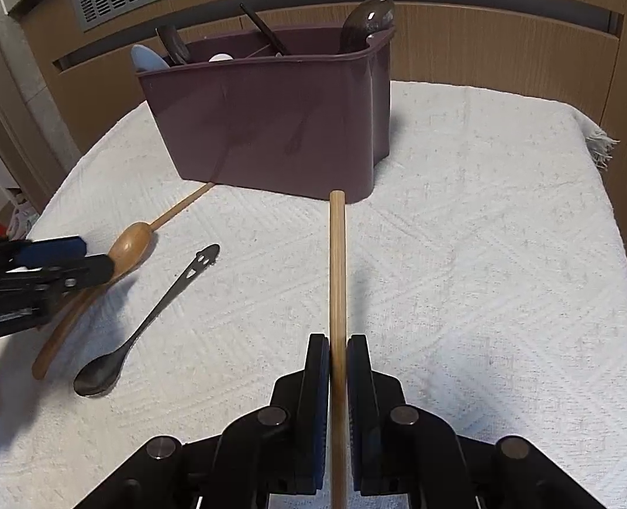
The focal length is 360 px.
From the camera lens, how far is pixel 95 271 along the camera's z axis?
0.196 m

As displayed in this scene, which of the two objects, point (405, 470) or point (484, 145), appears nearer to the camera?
point (405, 470)

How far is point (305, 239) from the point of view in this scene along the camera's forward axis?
23.4 cm

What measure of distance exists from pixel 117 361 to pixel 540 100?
45.4cm

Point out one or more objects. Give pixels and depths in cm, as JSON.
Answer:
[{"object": "maroon utensil caddy", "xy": [281, 130], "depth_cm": 22.0}, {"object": "metal spoon", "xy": [146, 323], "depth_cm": 21.1}, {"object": "dark spoon", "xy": [368, 22], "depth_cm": 20.6}]

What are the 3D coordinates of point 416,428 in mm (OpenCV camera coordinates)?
(21, 37, 68)

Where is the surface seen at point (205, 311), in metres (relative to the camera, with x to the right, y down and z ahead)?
(-0.066, 0.034, 0.211)

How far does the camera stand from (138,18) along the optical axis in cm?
39.0

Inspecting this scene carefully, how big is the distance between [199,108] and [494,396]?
0.253 meters

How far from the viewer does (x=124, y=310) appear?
22.1 centimetres

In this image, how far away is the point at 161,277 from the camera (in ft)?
0.769

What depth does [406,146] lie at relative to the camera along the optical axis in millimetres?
281

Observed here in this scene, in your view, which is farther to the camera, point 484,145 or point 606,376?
point 484,145

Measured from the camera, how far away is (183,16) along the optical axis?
384 mm

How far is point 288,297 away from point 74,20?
604 millimetres

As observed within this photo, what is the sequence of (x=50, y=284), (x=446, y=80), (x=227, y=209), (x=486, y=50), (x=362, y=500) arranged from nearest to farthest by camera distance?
(x=362, y=500) → (x=50, y=284) → (x=227, y=209) → (x=486, y=50) → (x=446, y=80)

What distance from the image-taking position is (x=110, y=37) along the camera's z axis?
1.420 ft

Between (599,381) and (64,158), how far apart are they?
2.956ft
